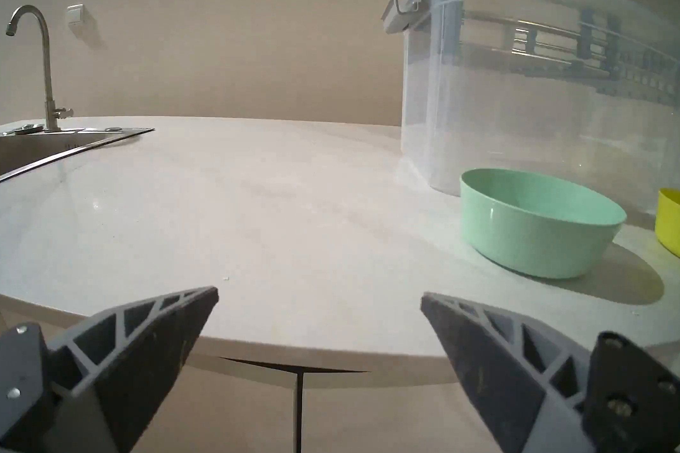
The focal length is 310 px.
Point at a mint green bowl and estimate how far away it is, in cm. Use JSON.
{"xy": [538, 224], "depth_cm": 16.6}
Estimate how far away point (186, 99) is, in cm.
114.5
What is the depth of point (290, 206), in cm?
28.7
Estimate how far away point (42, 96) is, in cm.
114.2
